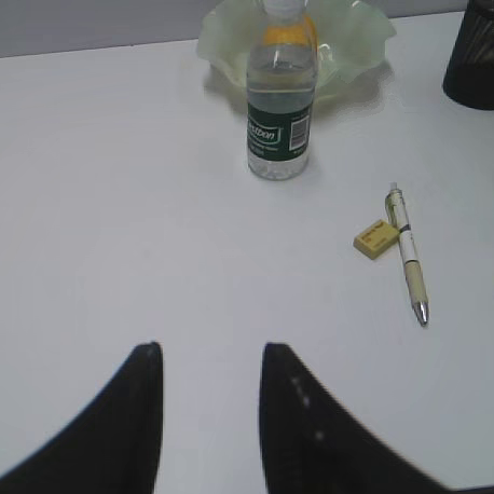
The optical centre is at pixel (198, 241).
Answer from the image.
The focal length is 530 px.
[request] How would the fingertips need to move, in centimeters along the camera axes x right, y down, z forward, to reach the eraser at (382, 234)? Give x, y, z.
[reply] (14.9, -3.7, 31.8)
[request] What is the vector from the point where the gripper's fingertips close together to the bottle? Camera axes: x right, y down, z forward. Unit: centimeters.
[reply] (6.6, -17.2, 30.7)
